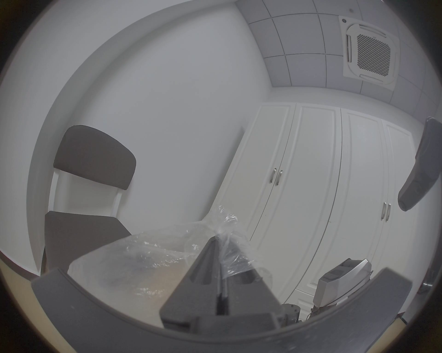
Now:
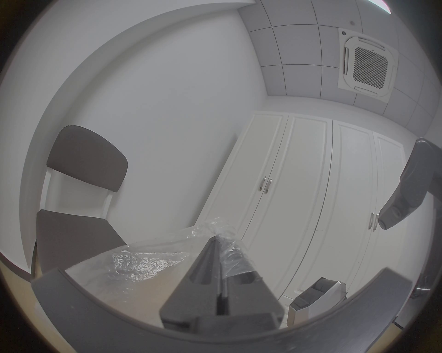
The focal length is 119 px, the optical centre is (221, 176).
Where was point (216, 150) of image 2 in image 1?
[223, 144]
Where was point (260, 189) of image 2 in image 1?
[270, 182]
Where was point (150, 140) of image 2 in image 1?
[157, 137]
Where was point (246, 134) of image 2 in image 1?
[253, 126]
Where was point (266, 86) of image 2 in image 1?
[270, 78]
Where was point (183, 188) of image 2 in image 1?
[192, 184]
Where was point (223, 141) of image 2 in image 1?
[231, 135]
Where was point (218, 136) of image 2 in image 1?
[225, 129]
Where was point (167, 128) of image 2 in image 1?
[173, 124]
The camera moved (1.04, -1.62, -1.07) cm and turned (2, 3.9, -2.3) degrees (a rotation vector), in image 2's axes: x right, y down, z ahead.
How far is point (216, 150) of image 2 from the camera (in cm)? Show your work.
In image 1: (223, 144)
Lens distortion: small
Corrected for the turn = (223, 144) rotated by (-2, -3.9, 2.3) degrees = (216, 148)
Parallax in y = 148 − 150 = -2 px, too small to triangulate
Depth by eye ≈ 120.6 cm
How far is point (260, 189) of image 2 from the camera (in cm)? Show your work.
In image 1: (270, 182)
Lens distortion: small
Corrected for the turn = (270, 182) rotated by (-2, -3.9, 2.3) degrees = (261, 188)
Parallax in x = 261 − 260 = 1 px, too small to triangulate
Depth by eye ≈ 80.8 cm
